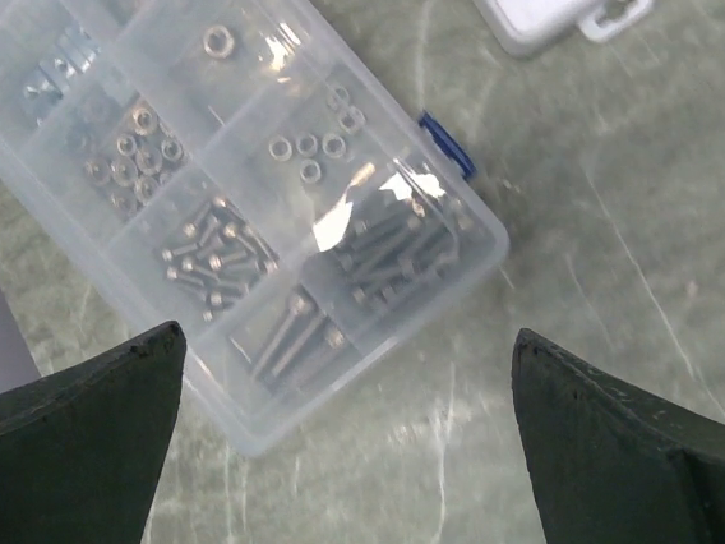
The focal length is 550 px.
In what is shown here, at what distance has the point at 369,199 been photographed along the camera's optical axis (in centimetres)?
23.2

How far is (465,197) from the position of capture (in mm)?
226

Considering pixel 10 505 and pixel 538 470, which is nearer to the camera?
pixel 10 505

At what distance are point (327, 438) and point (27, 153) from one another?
17.5 cm

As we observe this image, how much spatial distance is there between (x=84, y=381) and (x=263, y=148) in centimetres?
15.8

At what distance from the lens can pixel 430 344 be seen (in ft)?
0.79

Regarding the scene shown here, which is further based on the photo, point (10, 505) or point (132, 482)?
point (132, 482)

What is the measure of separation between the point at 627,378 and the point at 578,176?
3.38 inches

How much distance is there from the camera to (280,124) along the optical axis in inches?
9.36

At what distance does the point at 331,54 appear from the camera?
22.8 cm

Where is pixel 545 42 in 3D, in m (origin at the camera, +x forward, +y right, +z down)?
(0.208, 0.070, -0.087)

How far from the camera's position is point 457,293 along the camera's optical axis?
234 mm

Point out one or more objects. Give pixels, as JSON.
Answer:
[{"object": "clear screw box", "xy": [215, 179]}]

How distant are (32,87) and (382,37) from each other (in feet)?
0.46

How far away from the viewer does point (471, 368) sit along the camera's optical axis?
0.783ft

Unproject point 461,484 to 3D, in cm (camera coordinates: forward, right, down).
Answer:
(24.8, 4.5, 9.6)

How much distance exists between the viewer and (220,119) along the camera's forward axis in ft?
0.79

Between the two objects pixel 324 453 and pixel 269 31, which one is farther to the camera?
pixel 324 453
